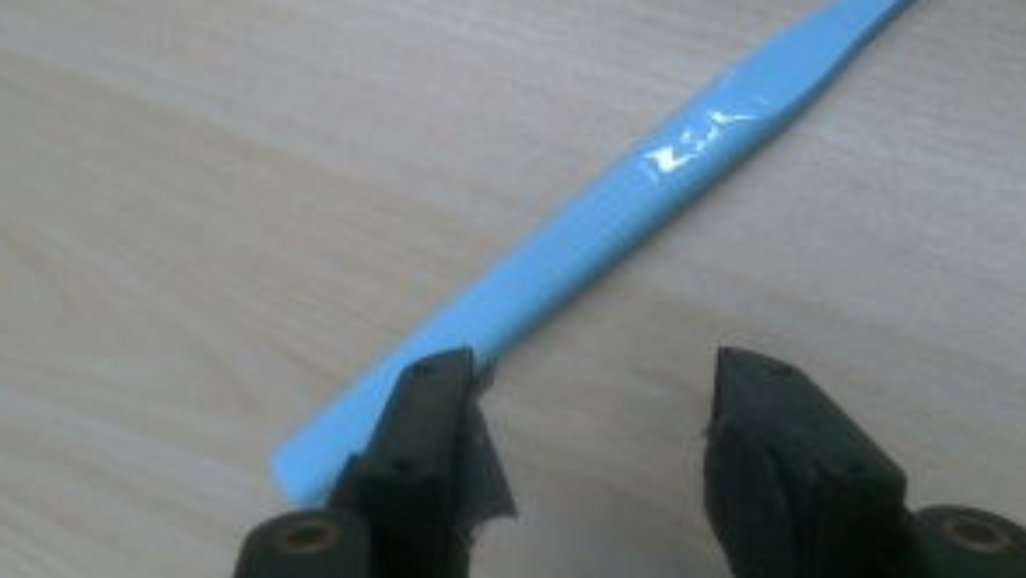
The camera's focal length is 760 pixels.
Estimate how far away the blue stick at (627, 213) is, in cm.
12.3
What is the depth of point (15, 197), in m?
0.163
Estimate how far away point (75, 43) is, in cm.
15.8
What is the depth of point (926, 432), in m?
0.122
